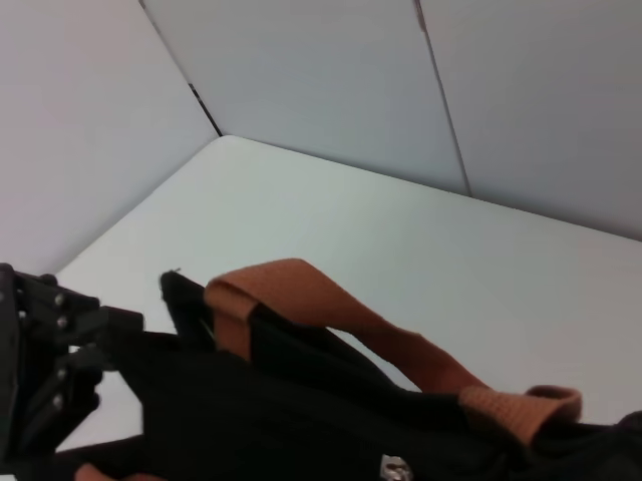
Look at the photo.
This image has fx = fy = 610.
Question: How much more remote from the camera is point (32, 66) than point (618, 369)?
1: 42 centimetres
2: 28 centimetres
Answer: 2: 28 centimetres

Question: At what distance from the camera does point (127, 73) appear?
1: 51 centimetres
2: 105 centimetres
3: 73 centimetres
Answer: 3: 73 centimetres

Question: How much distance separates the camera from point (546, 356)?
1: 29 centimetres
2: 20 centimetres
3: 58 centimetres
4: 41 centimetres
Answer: 4: 41 centimetres

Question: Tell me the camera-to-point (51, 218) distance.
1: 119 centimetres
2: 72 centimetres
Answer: 2: 72 centimetres

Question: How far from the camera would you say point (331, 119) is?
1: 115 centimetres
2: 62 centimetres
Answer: 2: 62 centimetres

